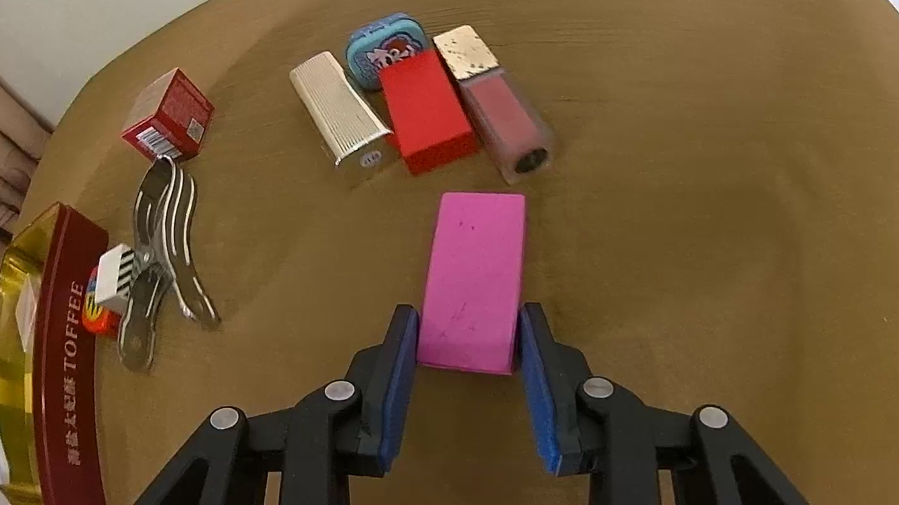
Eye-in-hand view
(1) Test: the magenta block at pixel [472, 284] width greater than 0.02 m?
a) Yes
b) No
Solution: a
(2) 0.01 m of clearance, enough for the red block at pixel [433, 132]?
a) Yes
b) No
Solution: b
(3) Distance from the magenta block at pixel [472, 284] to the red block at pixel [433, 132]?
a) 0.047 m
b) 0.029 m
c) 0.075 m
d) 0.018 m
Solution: c
